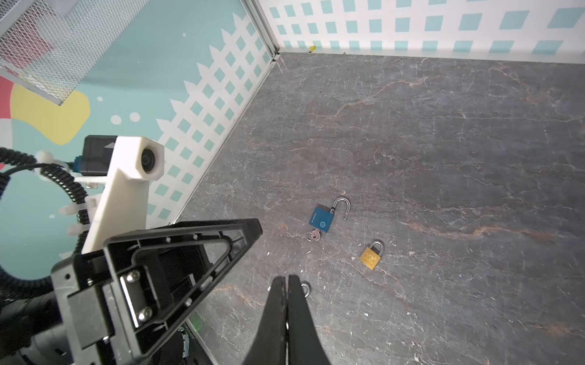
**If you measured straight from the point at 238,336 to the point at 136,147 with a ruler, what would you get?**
14.7 in

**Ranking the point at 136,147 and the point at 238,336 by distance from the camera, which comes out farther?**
The point at 238,336

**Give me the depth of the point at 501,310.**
10.2 in

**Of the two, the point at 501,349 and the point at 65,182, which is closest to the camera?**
The point at 65,182

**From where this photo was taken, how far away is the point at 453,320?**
10.7 in

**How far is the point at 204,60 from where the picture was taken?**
22.9 in

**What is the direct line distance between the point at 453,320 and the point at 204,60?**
28.9 in

